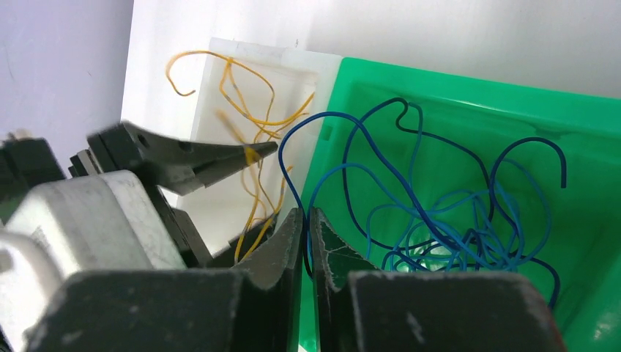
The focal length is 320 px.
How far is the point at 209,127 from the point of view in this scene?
0.815ft

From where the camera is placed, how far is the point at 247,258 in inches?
3.44

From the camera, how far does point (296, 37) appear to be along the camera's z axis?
27.4 centimetres

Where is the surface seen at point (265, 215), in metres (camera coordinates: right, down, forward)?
(-0.039, 0.035, 0.284)

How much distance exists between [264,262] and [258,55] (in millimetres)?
140

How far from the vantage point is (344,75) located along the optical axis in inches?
5.64

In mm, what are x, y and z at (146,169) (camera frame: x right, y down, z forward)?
(-74, -4, 143)

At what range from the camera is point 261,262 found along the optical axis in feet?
0.273

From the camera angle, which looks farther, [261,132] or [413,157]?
[261,132]

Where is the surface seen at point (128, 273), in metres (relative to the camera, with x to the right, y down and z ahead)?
(-0.020, 0.011, 0.035)

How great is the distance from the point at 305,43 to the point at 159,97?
282 millimetres

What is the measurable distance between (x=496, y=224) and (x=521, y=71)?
0.081 metres

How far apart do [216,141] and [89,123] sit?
0.449m

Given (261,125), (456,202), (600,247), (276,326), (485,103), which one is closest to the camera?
(276,326)

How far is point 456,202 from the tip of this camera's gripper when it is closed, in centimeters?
8.9

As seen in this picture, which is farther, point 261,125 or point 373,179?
point 261,125

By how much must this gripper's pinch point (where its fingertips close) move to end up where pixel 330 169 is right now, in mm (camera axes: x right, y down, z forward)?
(12, -20, 8)

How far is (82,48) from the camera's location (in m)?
0.531

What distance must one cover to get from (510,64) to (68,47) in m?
0.634

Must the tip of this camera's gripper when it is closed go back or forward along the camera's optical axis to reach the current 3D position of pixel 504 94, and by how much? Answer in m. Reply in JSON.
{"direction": "back", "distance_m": 0.044}

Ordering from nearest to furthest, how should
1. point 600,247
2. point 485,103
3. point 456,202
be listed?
point 485,103, point 600,247, point 456,202

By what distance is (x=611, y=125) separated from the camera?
0.088 m

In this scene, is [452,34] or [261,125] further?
[261,125]

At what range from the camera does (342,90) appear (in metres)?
0.145

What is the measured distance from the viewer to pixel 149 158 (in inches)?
5.54

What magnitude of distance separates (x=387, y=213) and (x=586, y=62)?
12.4 cm

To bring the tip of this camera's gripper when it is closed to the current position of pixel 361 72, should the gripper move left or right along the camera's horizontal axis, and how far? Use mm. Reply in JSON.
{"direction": "right", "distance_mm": 25}
